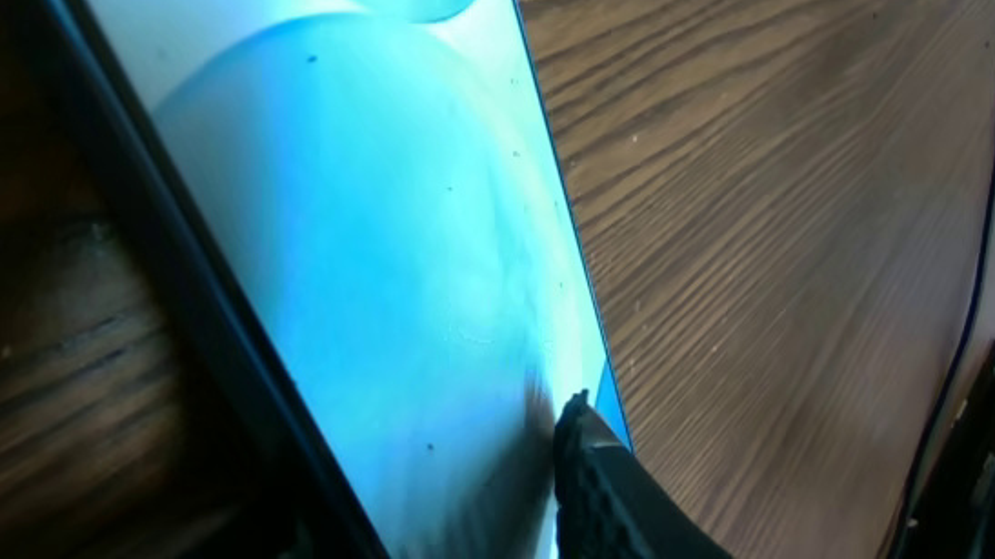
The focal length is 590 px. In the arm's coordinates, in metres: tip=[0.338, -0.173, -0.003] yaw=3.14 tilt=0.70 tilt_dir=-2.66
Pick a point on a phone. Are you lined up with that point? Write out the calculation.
Phone: at (277, 50)
Spot straight below the gripper: (431, 441)
Gap right in the image ≈ -0.024 m
Gap up in the image ≈ 0.059 m
Image right, in the arm's axes = (cos(yaw), sin(yaw)) = (cos(3.14), sin(3.14)) = (-1.000, 0.002)
Image up, in the arm's axes = (-sin(yaw), cos(yaw)) = (-0.002, -1.000)
Move = gap right × image right + gap up × image up = -0.024 × (-1.000, 0.002) + 0.059 × (-0.002, -1.000) = (0.024, -0.059) m
Target = tip + move = (0.338, -0.173) + (0.024, -0.059) = (0.362, -0.232) m
Length of the move = √(0.024² + (-0.059)²) = 0.064 m
Lined up (within 0.02 m)? 0.064 ≥ 0.02, so no
